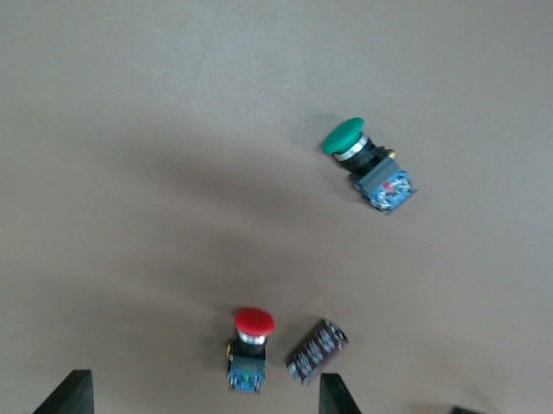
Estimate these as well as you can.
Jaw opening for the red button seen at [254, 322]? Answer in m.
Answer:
About 0.038 meters
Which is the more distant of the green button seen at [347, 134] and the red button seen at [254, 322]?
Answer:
The red button
